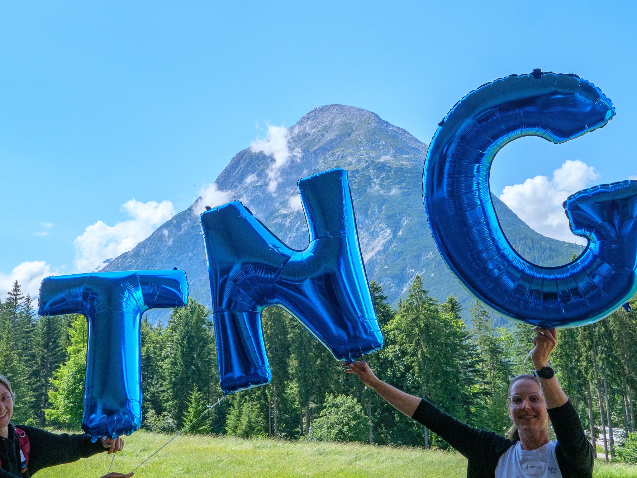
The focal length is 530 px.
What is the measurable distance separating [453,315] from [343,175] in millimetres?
25991

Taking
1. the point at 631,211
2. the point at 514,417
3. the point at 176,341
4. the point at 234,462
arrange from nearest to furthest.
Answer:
the point at 514,417
the point at 631,211
the point at 234,462
the point at 176,341

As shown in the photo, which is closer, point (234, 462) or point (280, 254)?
point (280, 254)

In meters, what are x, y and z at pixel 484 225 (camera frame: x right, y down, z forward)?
(0.83, -0.07, 2.66)

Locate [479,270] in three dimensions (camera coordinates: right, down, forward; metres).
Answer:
(0.79, 0.16, 2.62)

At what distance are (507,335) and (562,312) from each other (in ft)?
117

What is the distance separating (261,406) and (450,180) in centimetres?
2636

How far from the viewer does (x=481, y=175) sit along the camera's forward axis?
8.86 ft

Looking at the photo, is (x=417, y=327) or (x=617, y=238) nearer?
(x=617, y=238)

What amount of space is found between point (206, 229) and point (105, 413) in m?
1.15

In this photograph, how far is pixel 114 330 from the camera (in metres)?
3.07

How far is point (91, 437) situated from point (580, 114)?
2.95 m

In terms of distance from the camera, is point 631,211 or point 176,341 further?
point 176,341

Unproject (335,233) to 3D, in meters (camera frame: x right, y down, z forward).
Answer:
(0.09, -0.03, 2.92)

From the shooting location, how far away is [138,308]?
3220 millimetres

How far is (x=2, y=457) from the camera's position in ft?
7.18

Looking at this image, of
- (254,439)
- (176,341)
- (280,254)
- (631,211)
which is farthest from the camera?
(176,341)

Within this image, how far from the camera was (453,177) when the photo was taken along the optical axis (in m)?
2.68

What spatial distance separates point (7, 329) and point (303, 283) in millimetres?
30861

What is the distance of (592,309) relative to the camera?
8.09ft

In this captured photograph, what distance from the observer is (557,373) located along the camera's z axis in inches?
902

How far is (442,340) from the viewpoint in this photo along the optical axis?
2277 cm

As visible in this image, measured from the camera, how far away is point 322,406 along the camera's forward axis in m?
24.9
